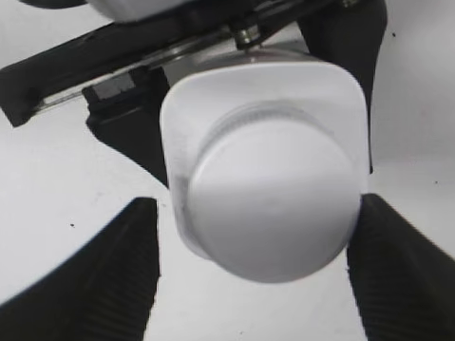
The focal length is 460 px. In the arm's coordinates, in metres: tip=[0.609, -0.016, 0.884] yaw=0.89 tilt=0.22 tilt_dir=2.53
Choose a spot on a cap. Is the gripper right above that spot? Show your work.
Cap: pixel (271, 209)
Where the gripper would land: (255, 231)
Offset right in the image ≈ 0.004 m
Offset up in the image ≈ 0.013 m
Image right, in the arm's axes = (cos(yaw), sin(yaw)) = (cos(0.89), sin(0.89)) = (0.629, 0.777)
Image up, in the arm's axes = (-sin(yaw), cos(yaw)) = (-0.777, 0.629)
Move = offset right · image right + offset up · image up = 0.004 · (0.629, 0.777) + 0.013 · (-0.777, 0.629) = (-0.008, 0.011) m
Goal = tip + move = (0.609, -0.016) + (-0.008, 0.011) = (0.601, -0.005) m
Length of the move = √((-0.008)² + 0.011²) = 0.014 m
Lined up (within 0.02 m)? 0.014 < 0.02, so yes
